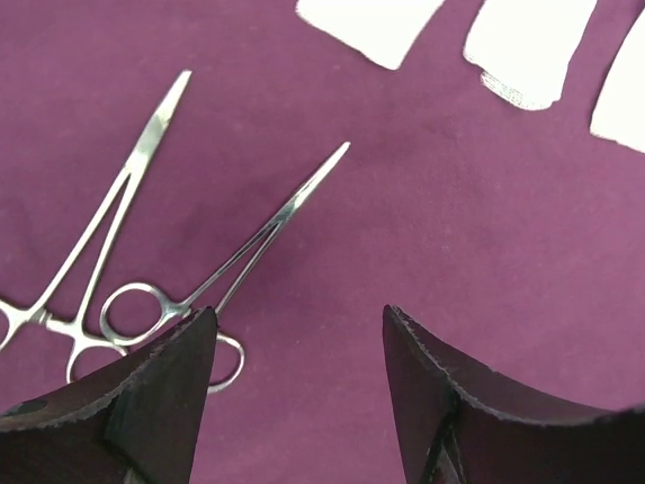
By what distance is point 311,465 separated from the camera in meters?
0.222

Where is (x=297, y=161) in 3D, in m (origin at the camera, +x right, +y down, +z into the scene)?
(-0.010, -0.034, 0.183)

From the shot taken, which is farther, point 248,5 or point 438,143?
point 438,143

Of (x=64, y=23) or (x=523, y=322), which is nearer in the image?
(x=64, y=23)

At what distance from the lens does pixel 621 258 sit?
238 millimetres

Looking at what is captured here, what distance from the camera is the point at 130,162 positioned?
6.58 inches

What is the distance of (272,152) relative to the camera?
0.180 metres

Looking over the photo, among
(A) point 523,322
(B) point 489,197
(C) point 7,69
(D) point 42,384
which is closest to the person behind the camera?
(C) point 7,69

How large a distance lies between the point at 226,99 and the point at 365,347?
0.128 metres

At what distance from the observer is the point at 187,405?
0.372ft

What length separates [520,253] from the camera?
8.71 inches

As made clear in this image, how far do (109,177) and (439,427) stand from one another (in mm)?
147

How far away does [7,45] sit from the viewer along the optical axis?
5.89 inches

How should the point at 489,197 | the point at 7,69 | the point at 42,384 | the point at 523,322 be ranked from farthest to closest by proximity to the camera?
1. the point at 523,322
2. the point at 489,197
3. the point at 42,384
4. the point at 7,69

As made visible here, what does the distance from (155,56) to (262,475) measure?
0.639ft

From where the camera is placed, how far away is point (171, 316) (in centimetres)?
18.6

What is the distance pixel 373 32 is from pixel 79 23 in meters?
0.109

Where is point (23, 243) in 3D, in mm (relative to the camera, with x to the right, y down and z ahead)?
(-114, 1, 166)

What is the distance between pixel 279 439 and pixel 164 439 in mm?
129

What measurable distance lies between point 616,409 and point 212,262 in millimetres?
258

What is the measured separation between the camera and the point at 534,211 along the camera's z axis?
21.7 cm

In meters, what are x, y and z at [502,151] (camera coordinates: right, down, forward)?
(0.085, -0.043, 0.205)
